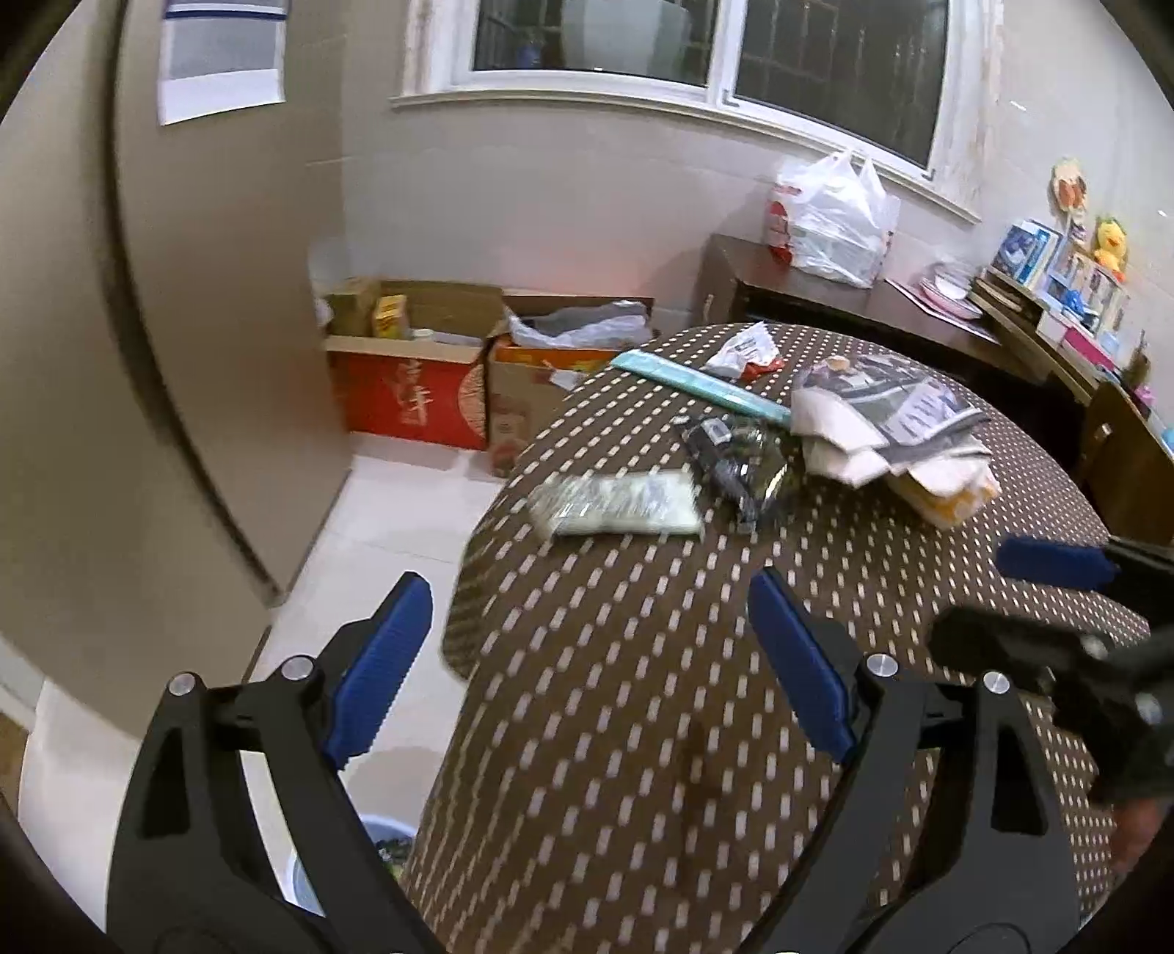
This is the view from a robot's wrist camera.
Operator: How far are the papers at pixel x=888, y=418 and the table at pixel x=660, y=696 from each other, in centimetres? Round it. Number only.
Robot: 17
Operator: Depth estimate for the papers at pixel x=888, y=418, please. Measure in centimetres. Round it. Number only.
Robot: 20
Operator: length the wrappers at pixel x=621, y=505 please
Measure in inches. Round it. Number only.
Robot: 3
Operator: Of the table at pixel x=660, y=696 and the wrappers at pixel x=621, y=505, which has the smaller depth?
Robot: table
